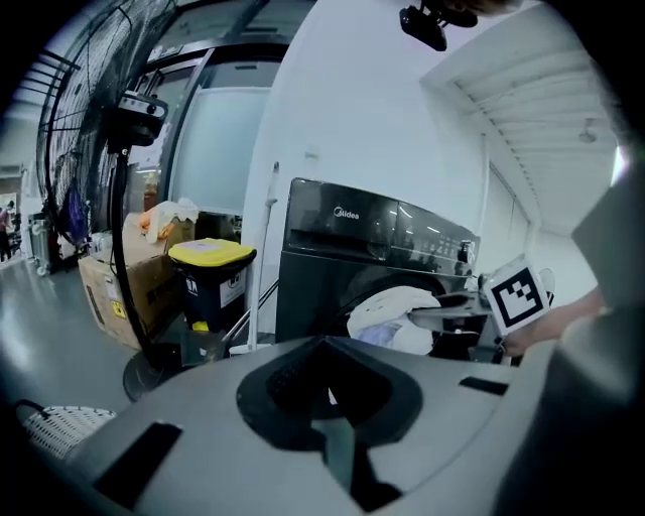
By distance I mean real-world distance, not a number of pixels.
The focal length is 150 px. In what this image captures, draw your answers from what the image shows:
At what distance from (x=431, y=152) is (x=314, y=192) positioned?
1.456m

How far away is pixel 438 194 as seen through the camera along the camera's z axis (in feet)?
3.586

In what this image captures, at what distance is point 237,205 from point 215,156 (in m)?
0.503

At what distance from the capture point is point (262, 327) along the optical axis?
3.054ft

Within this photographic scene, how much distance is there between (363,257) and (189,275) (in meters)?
0.829

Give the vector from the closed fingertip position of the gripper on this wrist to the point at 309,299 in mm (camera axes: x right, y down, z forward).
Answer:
(-31, 27, 192)

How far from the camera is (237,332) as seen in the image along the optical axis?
0.712 m

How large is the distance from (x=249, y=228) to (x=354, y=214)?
0.856 meters

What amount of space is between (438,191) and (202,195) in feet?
6.927

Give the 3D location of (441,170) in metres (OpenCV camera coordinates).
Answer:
(1.085, -0.804, 1.038)

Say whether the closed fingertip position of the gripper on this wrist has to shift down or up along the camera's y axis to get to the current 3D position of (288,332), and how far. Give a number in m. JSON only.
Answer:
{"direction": "down", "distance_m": 0.111}

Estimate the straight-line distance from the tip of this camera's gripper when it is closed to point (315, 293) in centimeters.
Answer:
19.1

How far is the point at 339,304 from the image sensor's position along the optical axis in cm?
31.1

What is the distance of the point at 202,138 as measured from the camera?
37.01 inches

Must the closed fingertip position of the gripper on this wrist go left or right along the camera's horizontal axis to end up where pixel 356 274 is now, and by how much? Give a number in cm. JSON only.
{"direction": "right", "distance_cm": 6.1}

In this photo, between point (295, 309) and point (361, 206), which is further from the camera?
point (295, 309)

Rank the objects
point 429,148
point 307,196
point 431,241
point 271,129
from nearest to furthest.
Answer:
point 307,196, point 431,241, point 271,129, point 429,148

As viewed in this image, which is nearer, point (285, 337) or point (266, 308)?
point (285, 337)

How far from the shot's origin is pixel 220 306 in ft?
2.369

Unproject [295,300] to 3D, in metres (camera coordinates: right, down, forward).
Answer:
(-0.052, 0.083, 0.301)

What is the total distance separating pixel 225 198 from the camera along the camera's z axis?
1.144 m

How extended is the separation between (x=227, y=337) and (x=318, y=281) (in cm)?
68.0

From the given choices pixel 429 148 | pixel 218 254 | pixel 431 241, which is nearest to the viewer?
pixel 431 241

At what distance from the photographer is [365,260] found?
28.8 cm

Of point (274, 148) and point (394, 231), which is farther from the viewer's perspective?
point (274, 148)

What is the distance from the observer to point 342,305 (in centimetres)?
31.3

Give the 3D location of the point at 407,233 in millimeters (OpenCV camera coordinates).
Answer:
(177, -55, 285)
